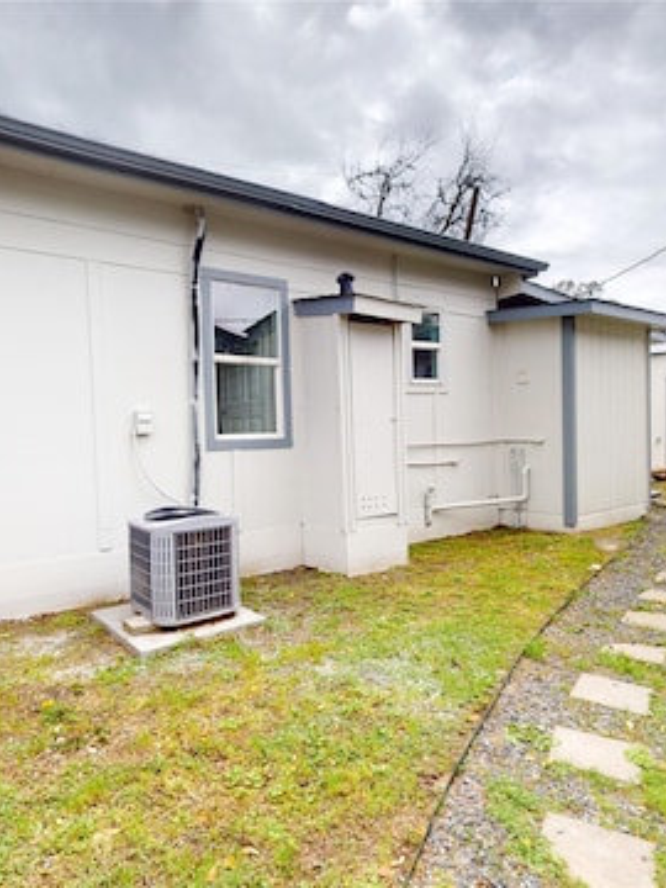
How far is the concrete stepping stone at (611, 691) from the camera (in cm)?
282.8
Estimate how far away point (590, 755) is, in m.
2.318
